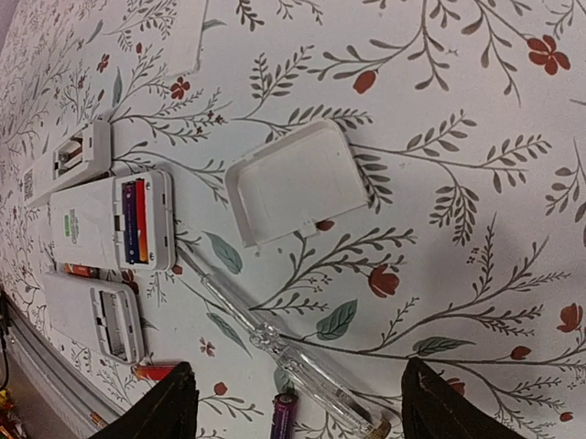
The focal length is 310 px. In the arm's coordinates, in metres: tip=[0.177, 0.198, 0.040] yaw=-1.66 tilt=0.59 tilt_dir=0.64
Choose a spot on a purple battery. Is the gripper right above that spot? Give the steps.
Purple battery: at (286, 402)
Where the gripper would land: (331, 339)
Offset right in the picture ~ -0.019 m
Offset up in the picture ~ -0.033 m
Picture right, in the arm's axes = (cos(yaw), sin(yaw)) = (cos(-1.66), sin(-1.66)) = (-0.089, -0.996)
Picture up, in the arm's axes = (-sin(yaw), cos(yaw)) = (0.996, -0.089)
Move = offset right * picture right + offset up * picture up = -0.019 * (-0.089, -0.996) + (-0.033) * (0.996, -0.089) = (-0.031, 0.022) m
Goal = tip + move = (0.177, 0.198) + (-0.031, 0.022) = (0.146, 0.220) m
Distance to move = sqrt((-0.031)**2 + 0.022**2) = 0.038 m
Lined up (within 0.02 m)? 0.038 >= 0.02, so no
